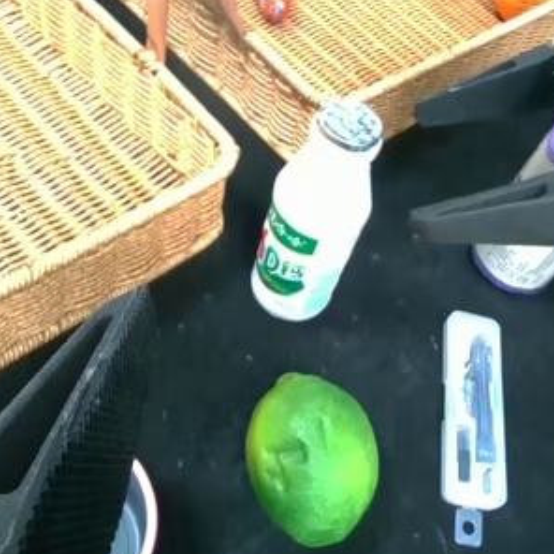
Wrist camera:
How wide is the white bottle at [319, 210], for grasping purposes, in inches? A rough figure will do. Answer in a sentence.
The breadth of the white bottle at [319, 210] is about 2 inches.
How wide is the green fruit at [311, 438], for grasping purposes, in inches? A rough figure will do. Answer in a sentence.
The breadth of the green fruit at [311, 438] is about 3 inches.
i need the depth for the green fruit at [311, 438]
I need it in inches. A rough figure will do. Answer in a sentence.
The green fruit at [311, 438] appears at a camera distance of 11 inches.
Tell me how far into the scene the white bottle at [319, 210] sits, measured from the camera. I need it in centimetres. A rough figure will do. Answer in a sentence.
From where the picture was taken, the white bottle at [319, 210] is about 30 centimetres away.
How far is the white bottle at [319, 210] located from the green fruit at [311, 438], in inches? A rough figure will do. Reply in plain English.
Straight-line distance, the white bottle at [319, 210] to the green fruit at [311, 438]: 4 inches.
